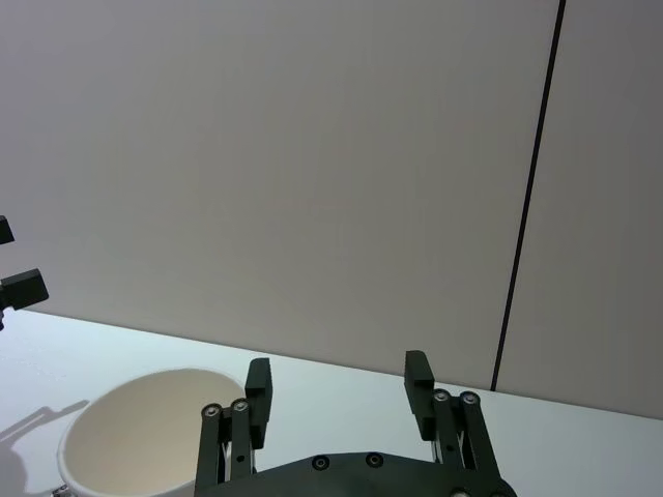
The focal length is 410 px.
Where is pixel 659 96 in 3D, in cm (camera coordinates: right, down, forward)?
(22.6, -10.4, 27.7)

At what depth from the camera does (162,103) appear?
0.381m

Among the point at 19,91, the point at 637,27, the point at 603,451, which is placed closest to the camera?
the point at 637,27

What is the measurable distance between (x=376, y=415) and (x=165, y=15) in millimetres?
396

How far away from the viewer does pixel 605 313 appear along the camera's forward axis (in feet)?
1.140

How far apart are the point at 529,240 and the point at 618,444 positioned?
0.183 metres

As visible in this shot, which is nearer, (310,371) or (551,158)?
(551,158)

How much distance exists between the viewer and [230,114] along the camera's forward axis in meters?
0.367

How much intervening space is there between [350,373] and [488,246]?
0.597 ft

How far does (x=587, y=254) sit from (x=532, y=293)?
54 millimetres

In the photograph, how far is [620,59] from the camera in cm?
27.5

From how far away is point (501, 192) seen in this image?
331mm

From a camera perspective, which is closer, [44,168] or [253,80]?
[253,80]

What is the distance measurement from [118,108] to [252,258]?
196 mm

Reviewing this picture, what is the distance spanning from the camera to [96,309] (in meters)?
0.514

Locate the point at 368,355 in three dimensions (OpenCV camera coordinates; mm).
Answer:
(42, 113, 431)

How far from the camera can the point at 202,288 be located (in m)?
0.455

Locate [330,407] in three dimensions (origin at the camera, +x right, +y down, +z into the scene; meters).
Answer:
(0.002, 0.146, 0.374)

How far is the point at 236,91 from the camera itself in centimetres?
35.8

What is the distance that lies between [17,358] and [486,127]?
0.526 metres

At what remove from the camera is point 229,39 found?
0.341 meters

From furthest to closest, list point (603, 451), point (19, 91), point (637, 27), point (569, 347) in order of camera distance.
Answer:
point (19, 91) → point (569, 347) → point (603, 451) → point (637, 27)

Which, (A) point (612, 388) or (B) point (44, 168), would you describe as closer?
(A) point (612, 388)
